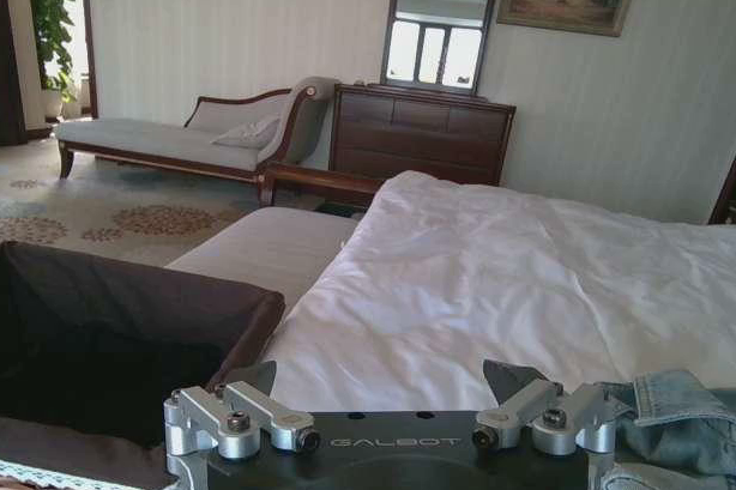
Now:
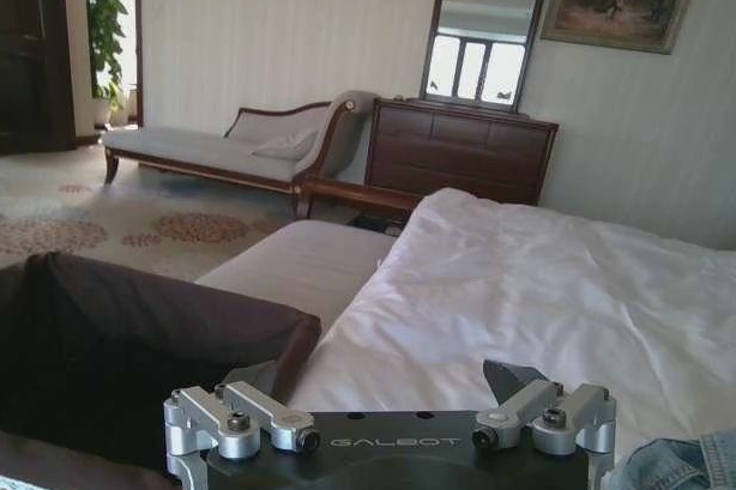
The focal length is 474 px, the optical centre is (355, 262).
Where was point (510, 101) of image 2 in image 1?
[469, 84]
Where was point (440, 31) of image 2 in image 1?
[399, 17]
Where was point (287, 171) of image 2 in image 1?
[250, 160]
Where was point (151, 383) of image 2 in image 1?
[119, 365]
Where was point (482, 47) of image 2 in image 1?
[441, 32]
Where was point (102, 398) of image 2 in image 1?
[69, 385]
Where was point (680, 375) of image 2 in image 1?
[623, 334]
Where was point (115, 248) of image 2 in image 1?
[75, 242]
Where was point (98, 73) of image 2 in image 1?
[47, 63]
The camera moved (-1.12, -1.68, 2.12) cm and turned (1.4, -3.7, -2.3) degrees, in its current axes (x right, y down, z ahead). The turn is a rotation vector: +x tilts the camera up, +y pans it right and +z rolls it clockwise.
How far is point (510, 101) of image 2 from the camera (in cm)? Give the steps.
In image 1: (469, 84)
Lens distortion: small
Without the rotation = (469, 84) rotated by (-1.4, 3.7, 2.3) degrees = (508, 99)
Disparity in x = 508 - 510 = -2 px, too small to triangulate
Depth by eye ≈ 332.9 cm
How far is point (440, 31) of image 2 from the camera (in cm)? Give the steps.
In image 1: (399, 17)
Lens distortion: small
Without the rotation = (399, 17) rotated by (-1.4, 3.7, 2.3) degrees = (439, 32)
Disparity in x = 439 - 440 = -1 px, too small to triangulate
Depth by eye ≈ 329.1 cm
